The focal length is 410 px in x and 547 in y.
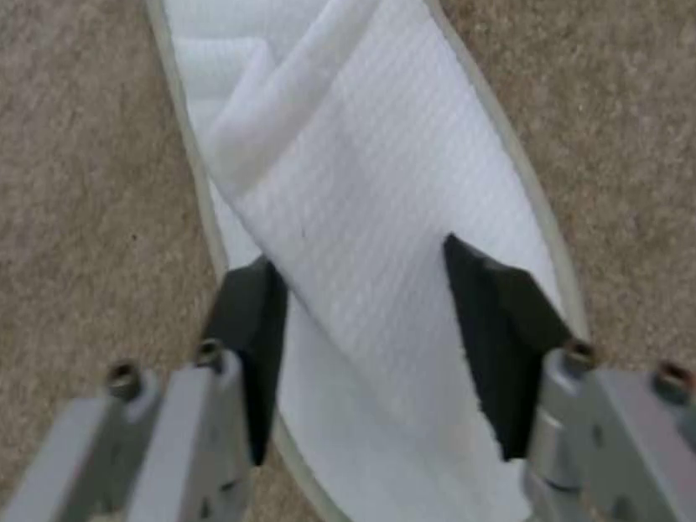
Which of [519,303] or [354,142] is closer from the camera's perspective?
[519,303]

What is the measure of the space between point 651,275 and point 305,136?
123 millimetres

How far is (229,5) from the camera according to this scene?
14.3cm

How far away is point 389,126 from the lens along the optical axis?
0.13 meters

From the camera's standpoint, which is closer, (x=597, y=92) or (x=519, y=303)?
(x=519, y=303)

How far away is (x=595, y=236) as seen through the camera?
0.14 meters

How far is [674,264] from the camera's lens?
0.14m

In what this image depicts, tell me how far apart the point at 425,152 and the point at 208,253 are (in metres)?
0.08

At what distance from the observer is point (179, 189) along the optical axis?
5.87 inches

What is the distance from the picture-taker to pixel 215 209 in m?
0.15

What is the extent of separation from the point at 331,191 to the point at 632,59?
11.1 centimetres

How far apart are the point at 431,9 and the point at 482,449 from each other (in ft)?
0.38

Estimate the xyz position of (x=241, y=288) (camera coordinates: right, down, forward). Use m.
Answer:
(-0.026, 0.005, 0.097)

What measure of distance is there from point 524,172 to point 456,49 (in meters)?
0.04

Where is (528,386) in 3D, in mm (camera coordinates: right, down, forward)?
(37, 19, 83)

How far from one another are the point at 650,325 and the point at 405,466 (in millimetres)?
92

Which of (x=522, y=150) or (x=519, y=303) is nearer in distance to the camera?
(x=519, y=303)

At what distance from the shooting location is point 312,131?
11.8cm

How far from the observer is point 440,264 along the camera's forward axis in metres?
0.13

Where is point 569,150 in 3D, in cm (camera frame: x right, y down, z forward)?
(7.7, -2.9, 14.1)

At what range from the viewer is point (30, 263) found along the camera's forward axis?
15.3 cm
